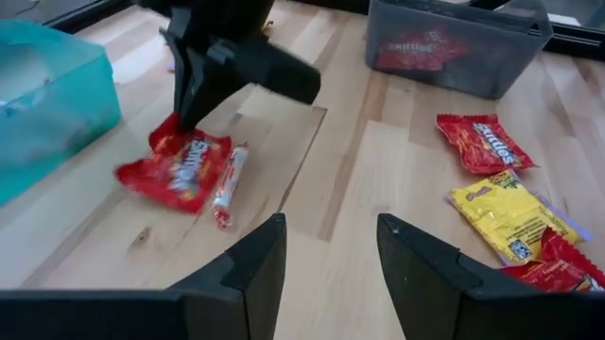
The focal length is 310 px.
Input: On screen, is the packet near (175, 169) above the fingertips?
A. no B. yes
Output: B
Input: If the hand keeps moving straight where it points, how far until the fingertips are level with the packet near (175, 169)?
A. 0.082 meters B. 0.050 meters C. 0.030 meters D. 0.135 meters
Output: D
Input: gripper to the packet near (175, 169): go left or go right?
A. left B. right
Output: A
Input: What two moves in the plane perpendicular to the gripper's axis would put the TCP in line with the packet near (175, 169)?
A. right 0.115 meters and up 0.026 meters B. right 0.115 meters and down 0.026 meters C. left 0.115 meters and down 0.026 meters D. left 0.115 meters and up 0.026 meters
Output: C
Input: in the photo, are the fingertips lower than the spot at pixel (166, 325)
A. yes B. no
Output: B
